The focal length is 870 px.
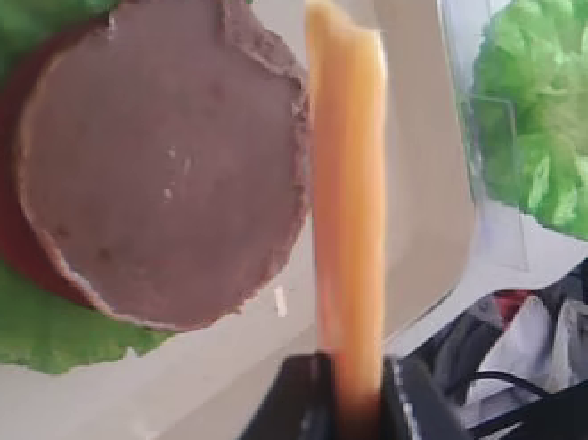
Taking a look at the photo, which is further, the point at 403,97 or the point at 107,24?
the point at 403,97

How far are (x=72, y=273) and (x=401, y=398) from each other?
0.132m

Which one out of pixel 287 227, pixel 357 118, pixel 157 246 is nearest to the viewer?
pixel 357 118

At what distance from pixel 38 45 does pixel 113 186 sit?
1.53 inches

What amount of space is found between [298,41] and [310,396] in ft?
0.692

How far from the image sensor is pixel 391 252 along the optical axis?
1.157 ft

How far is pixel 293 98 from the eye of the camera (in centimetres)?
24.3

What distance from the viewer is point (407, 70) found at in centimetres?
32.3

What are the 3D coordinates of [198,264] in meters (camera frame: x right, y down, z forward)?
(-0.026, 0.012, 0.237)

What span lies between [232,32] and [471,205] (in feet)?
0.480

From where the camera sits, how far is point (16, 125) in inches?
7.98

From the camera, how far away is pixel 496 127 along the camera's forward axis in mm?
346

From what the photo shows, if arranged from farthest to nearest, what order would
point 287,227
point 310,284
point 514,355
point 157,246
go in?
1. point 514,355
2. point 310,284
3. point 287,227
4. point 157,246

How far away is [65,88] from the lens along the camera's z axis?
20.4 centimetres

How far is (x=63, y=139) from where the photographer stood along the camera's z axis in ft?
0.678

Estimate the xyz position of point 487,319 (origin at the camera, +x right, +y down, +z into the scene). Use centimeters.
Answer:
(34.0, 17.6, 152.3)

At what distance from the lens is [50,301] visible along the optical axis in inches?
9.41

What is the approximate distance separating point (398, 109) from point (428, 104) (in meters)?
0.014

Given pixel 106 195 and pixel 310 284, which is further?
pixel 310 284

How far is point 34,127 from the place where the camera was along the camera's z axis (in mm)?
202

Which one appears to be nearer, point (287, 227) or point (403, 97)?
point (287, 227)

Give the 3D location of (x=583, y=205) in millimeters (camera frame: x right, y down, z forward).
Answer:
(125, -6, 371)

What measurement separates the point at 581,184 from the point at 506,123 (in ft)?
0.163
